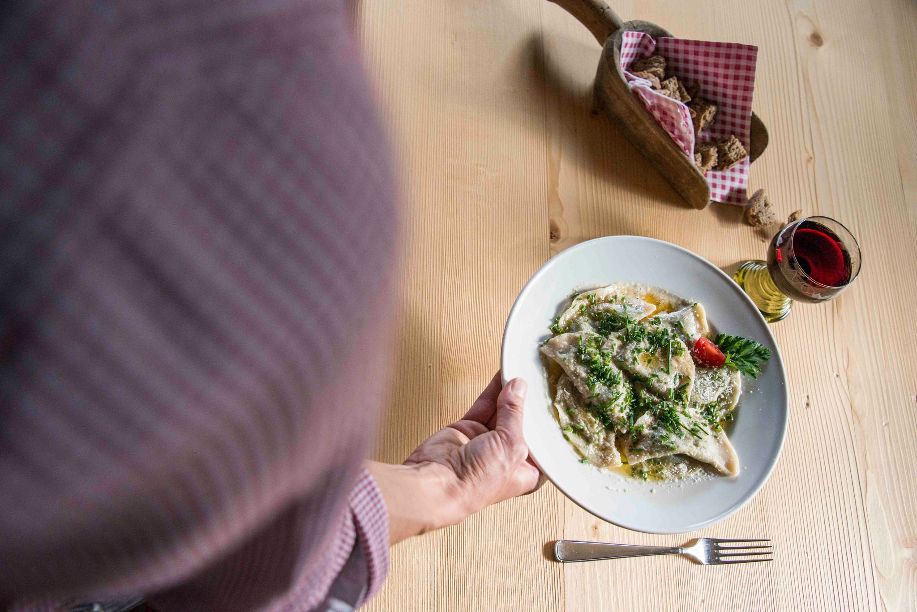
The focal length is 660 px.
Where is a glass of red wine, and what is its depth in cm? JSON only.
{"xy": [801, 266], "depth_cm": 61.8}
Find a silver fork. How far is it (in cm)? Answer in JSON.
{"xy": [690, 550], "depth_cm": 57.7}
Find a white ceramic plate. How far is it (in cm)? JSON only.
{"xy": [721, 316], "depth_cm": 59.4}
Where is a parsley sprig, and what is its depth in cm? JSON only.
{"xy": [743, 353], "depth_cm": 57.6}
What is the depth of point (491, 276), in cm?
63.2
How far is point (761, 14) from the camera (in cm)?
78.1
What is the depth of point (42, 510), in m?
0.182
